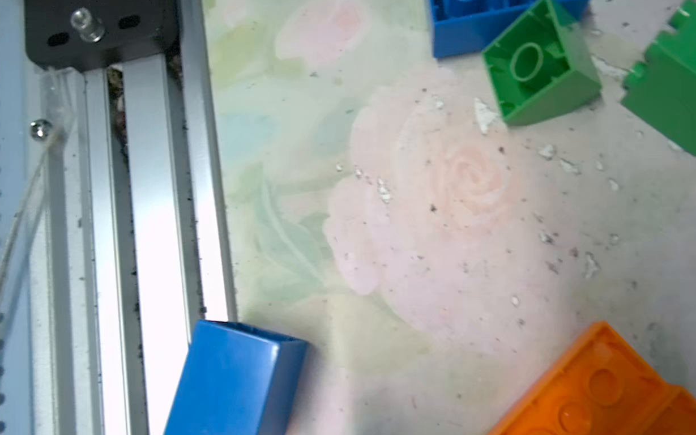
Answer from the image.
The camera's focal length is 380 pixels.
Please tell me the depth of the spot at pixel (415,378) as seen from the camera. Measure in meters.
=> That's 0.147m.
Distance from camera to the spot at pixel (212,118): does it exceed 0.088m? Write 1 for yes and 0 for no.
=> 1
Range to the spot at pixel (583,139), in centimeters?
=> 15.9cm or so.
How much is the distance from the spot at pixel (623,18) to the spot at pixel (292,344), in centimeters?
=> Roughly 19.6cm.
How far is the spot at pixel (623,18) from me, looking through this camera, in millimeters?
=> Depth: 170mm.
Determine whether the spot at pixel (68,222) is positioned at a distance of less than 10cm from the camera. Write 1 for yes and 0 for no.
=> 0
